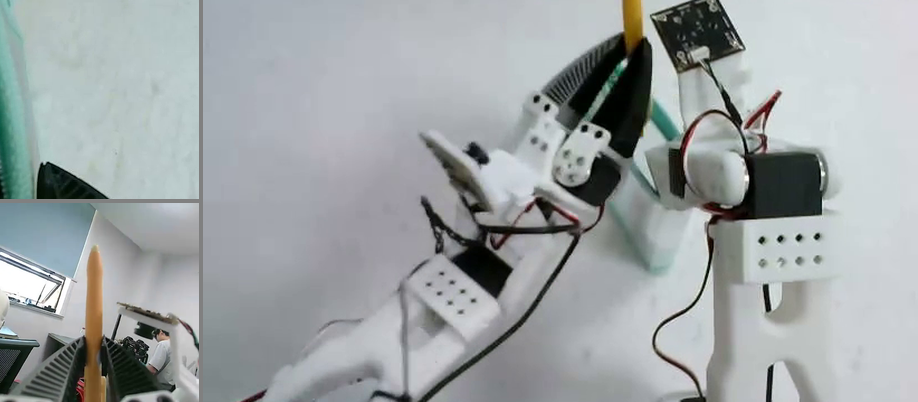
<question>How far does the camera sit from the point at [108, 184]?</question>
<answer>29.2 cm.</answer>
<question>how far is the point at [135, 185] from the point at [108, 184] in real life</question>
<answer>2.1 cm.</answer>
<question>what is distance between the point at [164, 128] and the point at [86, 96]</question>
<answer>6.5 cm.</answer>
<question>How far is the point at [80, 113] to the point at [162, 50]?</question>
<answer>8.1 cm.</answer>
<question>From the camera, how far is the point at [47, 120]?</question>
<answer>28.7 cm.</answer>
<question>Report the depth value at the point at [80, 113].</question>
<answer>29.3 cm.</answer>
